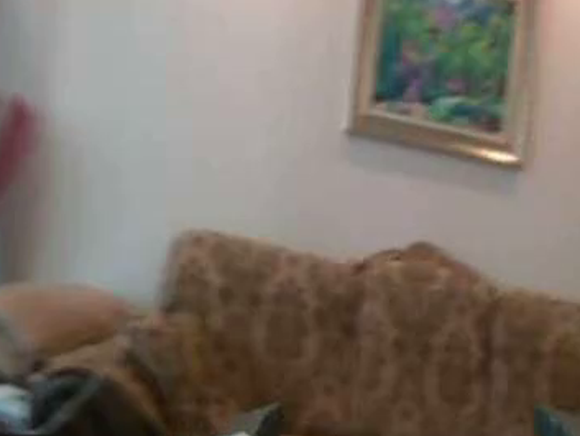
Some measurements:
(1) In this image, which is closer: the spot at column 319, row 43 or the spot at column 359, row 315?
Solution: the spot at column 359, row 315
(2) In this image, which is closer: the spot at column 153, row 329 or the spot at column 564, row 295?
Solution: the spot at column 153, row 329
(3) camera to the spot at column 239, row 91 distance pls
Solution: Its depth is about 2.37 m.
